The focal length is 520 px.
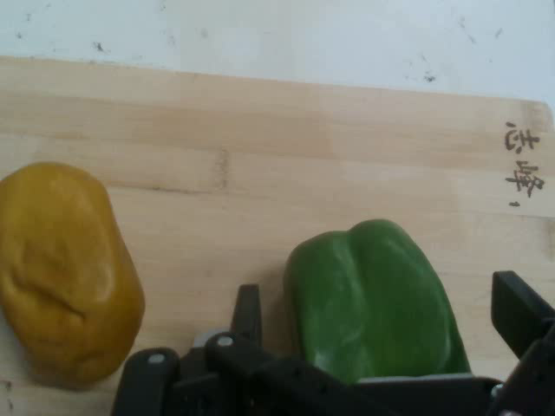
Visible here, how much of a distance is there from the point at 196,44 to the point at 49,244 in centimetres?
16.6

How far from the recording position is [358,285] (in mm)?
196

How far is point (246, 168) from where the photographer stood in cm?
27.8

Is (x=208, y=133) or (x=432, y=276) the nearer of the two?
(x=432, y=276)

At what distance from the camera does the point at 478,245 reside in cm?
27.4

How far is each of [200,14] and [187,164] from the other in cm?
10.8

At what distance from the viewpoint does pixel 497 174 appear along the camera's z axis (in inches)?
11.44

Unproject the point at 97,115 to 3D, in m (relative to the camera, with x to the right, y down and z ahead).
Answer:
(-0.096, -0.049, 0.281)

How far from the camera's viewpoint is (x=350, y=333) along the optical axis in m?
0.187

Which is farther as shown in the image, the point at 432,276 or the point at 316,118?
the point at 316,118

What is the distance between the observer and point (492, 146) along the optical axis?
0.975 ft

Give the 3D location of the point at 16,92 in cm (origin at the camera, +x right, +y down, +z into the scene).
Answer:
(-13.9, -6.1, 28.2)

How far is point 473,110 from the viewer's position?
0.306m

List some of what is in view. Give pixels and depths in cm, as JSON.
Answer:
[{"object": "green bell pepper", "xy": [373, 299], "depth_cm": 19.5}]

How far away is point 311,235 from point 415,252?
0.070m

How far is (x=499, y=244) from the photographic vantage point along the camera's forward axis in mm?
275

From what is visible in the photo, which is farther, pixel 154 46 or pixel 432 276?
pixel 154 46

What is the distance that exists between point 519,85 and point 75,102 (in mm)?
258
